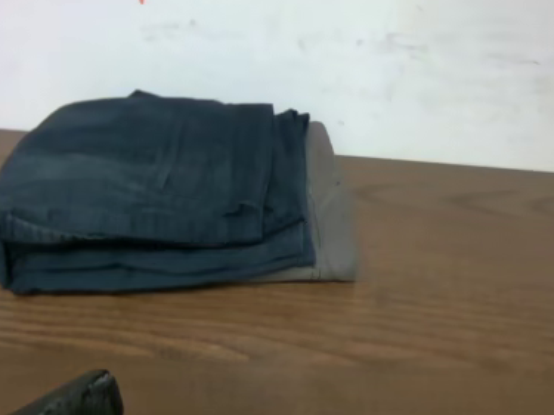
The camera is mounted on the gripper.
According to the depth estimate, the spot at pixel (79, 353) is 0.324 m from the camera.
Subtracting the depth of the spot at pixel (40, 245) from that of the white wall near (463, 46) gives 0.154 m.
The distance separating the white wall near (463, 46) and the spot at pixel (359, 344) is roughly 0.372 m.
